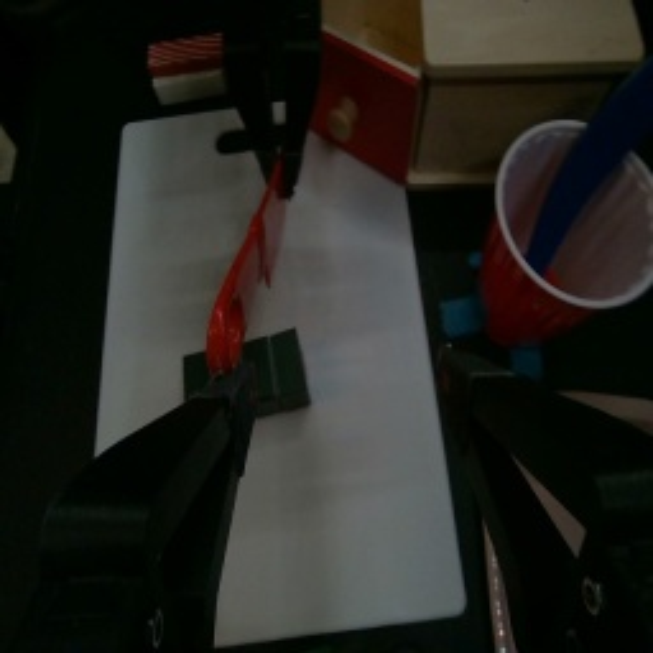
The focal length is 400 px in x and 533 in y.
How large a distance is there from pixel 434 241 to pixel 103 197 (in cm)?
30.8

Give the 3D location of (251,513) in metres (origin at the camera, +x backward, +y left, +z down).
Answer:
(-0.287, 0.055, 0.102)

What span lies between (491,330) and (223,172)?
0.843 feet

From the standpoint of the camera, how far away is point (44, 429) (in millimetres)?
313

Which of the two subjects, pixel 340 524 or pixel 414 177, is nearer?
pixel 340 524

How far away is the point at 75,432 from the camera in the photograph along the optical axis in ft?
1.022

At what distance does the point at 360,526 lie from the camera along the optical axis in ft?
0.925

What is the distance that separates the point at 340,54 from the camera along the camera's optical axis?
0.288 metres

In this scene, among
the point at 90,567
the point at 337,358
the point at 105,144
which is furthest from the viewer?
the point at 105,144

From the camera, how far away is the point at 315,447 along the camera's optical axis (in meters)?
0.299

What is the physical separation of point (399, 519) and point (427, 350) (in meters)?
0.098

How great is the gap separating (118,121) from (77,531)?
0.413m

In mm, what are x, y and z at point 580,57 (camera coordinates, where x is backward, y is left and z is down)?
(-260, -165, -131)

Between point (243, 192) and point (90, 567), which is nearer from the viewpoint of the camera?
point (90, 567)

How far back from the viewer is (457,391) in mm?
129

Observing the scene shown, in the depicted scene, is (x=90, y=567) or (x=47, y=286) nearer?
(x=90, y=567)

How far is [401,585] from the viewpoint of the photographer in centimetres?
27.0

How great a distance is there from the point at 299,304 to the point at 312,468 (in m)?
0.099

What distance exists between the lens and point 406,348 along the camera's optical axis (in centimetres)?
31.8

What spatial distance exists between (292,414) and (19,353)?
0.772ft

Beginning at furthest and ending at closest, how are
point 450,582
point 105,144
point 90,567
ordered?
point 105,144 > point 450,582 > point 90,567

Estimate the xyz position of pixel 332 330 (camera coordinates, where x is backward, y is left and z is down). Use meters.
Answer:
(-0.324, -0.004, 0.003)

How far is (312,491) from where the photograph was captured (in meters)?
0.290
